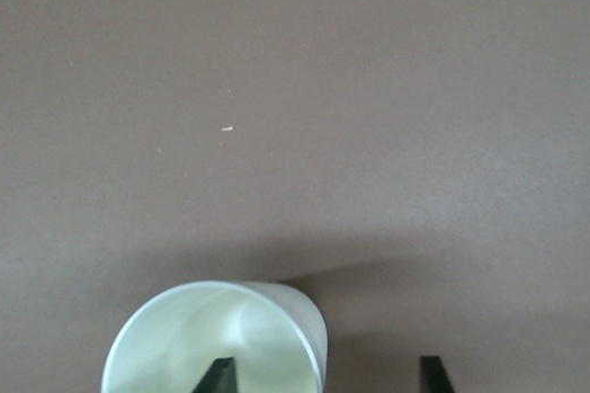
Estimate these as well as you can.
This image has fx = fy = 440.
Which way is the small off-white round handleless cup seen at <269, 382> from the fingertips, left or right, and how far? left: 3 cm
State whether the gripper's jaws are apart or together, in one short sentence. The gripper is open, with a gap between its two dark fingers.
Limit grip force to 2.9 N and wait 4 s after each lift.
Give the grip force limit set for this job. 2.9 N
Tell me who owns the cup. Can't tell from the photo.
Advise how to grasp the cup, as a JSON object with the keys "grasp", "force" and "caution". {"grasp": "pinch the wall near the rim, one finger inside and one outside", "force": "gentle", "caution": "avoid tipping it over or squeezing the wall out of shape"}
